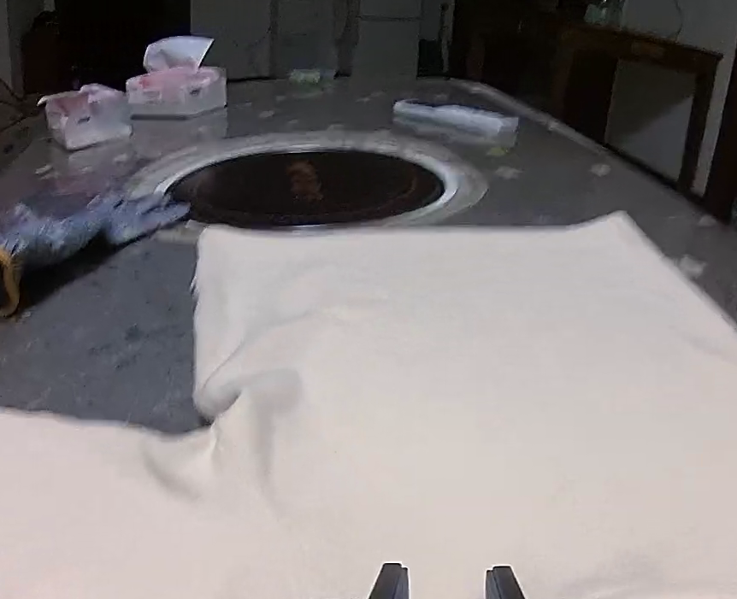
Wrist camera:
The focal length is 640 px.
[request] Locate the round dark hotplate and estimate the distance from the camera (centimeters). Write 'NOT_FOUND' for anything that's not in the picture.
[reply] (315, 189), 52.4 centimeters
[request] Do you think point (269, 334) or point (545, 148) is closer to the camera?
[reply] point (269, 334)
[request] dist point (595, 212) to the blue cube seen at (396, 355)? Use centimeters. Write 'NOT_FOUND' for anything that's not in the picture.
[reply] NOT_FOUND
